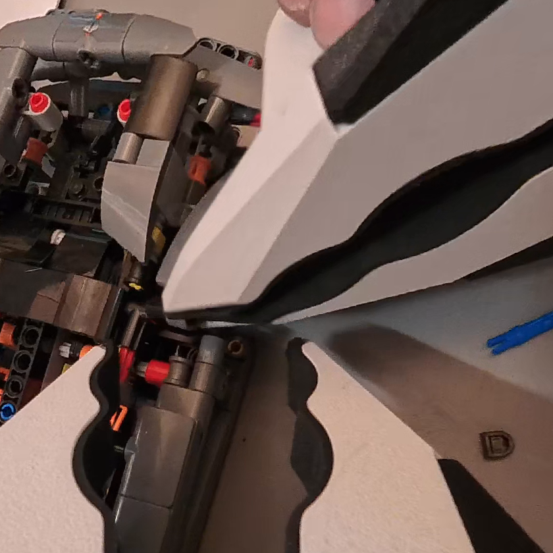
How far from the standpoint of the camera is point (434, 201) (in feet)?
0.408

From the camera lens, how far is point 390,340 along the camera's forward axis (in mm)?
176

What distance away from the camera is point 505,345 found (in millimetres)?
166

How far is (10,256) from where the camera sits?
0.517 ft

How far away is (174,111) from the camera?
0.150 m

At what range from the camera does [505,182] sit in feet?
0.375

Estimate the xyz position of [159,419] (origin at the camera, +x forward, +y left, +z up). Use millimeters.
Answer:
(133, 32, -39)

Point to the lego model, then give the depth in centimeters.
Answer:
(52, 247), 15.7 centimeters

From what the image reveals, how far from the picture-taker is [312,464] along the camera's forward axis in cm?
9.6

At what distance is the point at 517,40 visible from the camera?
8.7 cm

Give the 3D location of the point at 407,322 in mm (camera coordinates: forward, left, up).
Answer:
(177, -40, -18)
